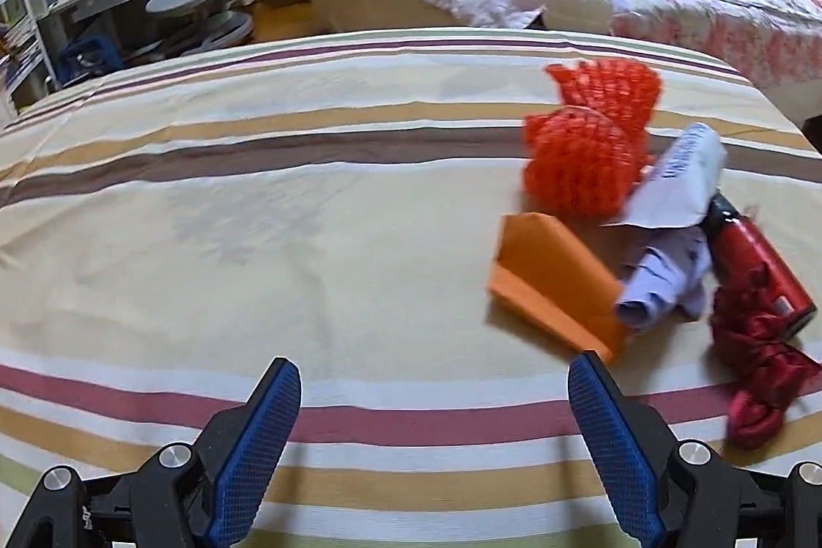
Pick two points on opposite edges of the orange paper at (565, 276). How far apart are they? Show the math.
Physical span ≈ 3.1 cm
Edge pixels: (536, 325), (585, 246)
Span in the image = sqrt((585 - 536)^2 + (325 - 246)^2) = 93 px
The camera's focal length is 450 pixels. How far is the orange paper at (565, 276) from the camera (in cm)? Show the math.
Distance = focal length * physical span / span in the image = 450 * 3.1 / 93 = 15.0 cm
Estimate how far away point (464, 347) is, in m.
0.14
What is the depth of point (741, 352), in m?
0.12
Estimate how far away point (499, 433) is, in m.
0.12
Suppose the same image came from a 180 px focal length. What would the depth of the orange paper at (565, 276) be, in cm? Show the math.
Distance = focal length * physical span / span in the image = 180 * 3.1 / 93 = 6.0 cm
